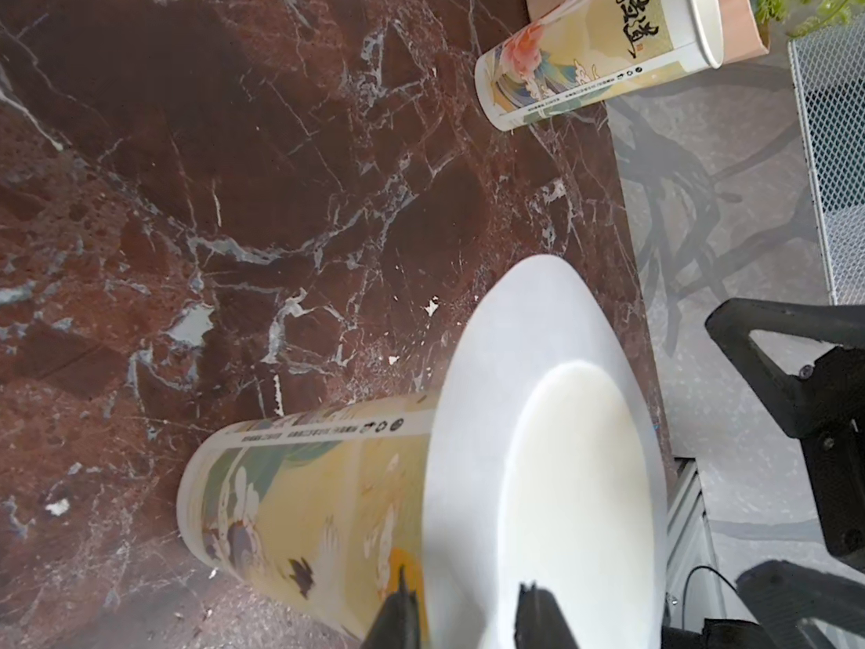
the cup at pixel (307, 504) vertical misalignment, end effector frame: Down by 25 mm
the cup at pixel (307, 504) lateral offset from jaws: Left by 47 mm
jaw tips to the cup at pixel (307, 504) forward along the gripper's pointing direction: 51 mm
